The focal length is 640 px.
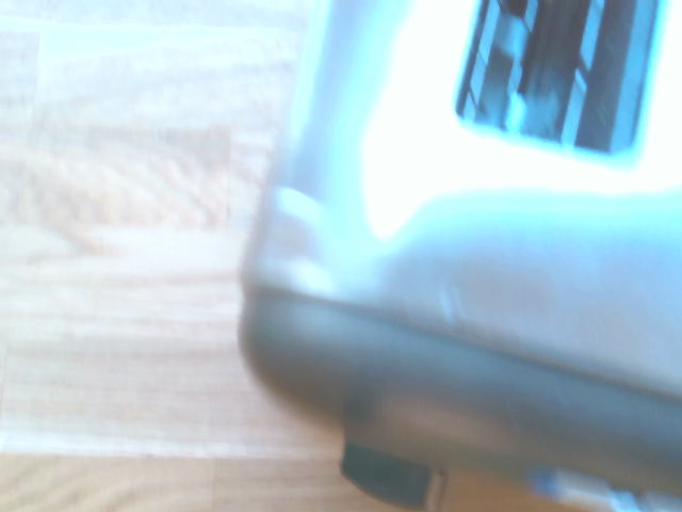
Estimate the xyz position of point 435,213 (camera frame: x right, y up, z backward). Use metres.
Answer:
(0.021, 0.008, -0.146)

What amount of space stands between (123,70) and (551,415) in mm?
258

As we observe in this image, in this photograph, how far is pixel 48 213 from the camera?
0.300m

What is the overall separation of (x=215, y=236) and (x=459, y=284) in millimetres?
175

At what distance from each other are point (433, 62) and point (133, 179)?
19.0 cm

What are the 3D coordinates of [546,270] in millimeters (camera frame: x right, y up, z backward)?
(45, -4, -143)

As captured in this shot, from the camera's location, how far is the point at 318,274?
0.479 feet

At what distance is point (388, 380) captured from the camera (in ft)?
0.463

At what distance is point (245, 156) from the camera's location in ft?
0.991

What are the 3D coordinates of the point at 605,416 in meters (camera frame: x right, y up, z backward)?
(0.055, -0.035, -0.137)

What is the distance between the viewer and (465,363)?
139mm

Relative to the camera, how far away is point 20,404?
0.937 ft

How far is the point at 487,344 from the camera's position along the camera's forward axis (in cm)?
14.0

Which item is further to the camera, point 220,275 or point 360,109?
point 220,275

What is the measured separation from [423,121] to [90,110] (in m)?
0.212

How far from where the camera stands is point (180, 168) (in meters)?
0.302

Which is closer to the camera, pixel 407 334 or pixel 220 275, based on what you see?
pixel 407 334

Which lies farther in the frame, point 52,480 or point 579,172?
point 52,480

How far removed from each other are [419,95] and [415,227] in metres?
0.032

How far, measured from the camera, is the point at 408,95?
5.99 inches

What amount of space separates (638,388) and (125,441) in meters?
0.219
